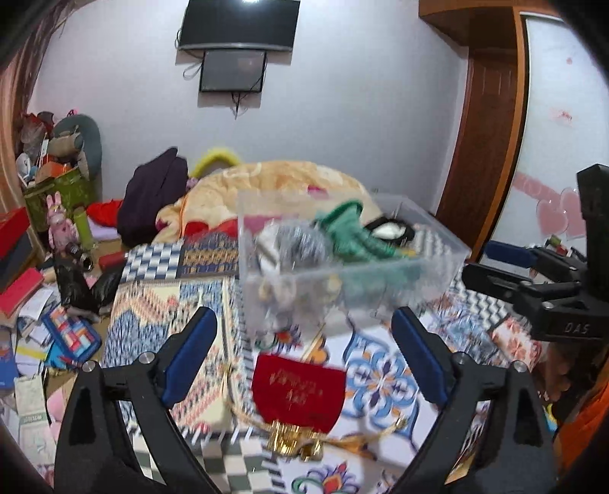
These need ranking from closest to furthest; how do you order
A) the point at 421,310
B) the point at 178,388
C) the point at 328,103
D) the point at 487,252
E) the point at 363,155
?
the point at 178,388, the point at 487,252, the point at 421,310, the point at 328,103, the point at 363,155

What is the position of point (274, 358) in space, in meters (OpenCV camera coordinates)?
(-0.026, 0.095, 0.180)

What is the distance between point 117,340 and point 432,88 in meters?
2.472

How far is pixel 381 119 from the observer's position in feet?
5.295

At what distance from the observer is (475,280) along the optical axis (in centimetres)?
12.3

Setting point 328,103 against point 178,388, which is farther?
point 328,103

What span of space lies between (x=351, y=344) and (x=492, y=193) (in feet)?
7.094

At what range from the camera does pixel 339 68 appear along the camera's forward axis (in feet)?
4.283

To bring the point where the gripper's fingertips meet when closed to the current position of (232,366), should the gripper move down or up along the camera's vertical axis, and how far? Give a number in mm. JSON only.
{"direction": "down", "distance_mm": 70}

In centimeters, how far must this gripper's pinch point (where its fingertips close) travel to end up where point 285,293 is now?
5.0

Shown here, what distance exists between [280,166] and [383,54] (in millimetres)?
1445

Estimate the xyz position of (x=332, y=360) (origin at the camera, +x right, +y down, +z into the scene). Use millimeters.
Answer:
(25, 104, 192)

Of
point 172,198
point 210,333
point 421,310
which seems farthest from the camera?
point 172,198

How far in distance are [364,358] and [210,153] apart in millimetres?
1561

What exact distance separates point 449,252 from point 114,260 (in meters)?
0.851

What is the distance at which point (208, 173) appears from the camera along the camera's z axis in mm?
1450

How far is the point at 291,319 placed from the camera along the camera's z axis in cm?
20.5

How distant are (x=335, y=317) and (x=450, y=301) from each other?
0.559ft

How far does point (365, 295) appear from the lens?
0.213 m

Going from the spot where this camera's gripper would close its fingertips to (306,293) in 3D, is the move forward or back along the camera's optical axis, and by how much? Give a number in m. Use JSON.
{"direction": "forward", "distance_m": 0.056}

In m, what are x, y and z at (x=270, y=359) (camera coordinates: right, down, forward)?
(-0.029, 0.096, 0.179)

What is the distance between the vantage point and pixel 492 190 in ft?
5.022

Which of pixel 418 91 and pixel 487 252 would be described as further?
pixel 418 91

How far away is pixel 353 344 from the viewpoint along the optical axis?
208mm

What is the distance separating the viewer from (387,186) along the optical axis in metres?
1.989

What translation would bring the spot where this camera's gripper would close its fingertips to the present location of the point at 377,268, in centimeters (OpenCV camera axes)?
(6.2, -1.5, 6.1)

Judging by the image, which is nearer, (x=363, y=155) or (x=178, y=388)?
(x=178, y=388)
